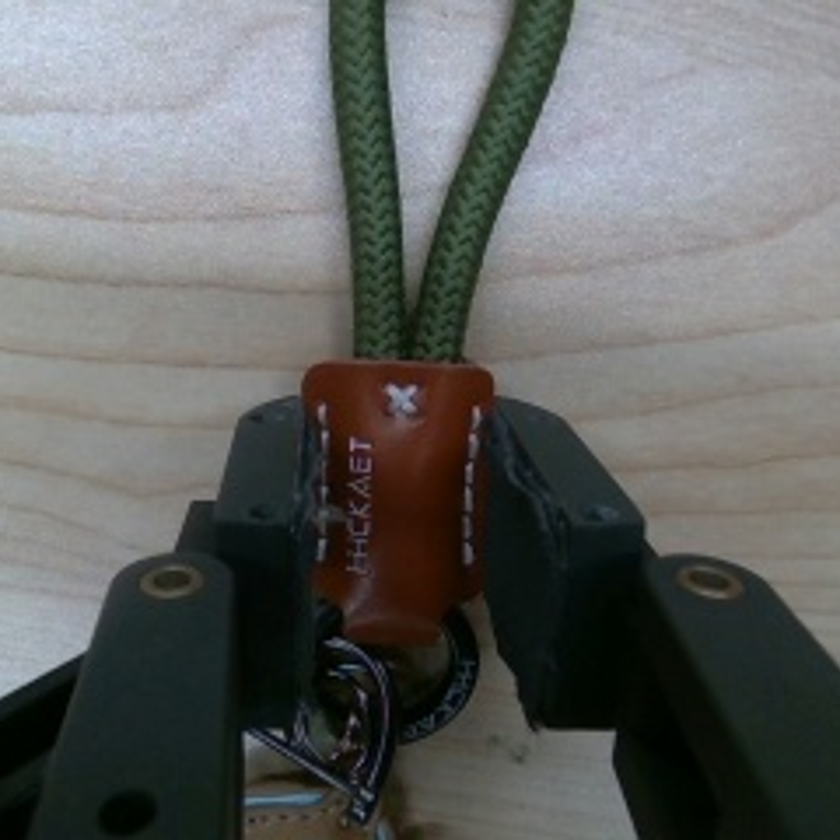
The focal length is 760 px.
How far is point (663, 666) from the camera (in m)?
0.065
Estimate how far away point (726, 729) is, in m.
0.054
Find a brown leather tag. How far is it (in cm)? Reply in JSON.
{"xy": [400, 411], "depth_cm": 8.1}
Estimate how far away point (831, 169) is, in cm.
10.2
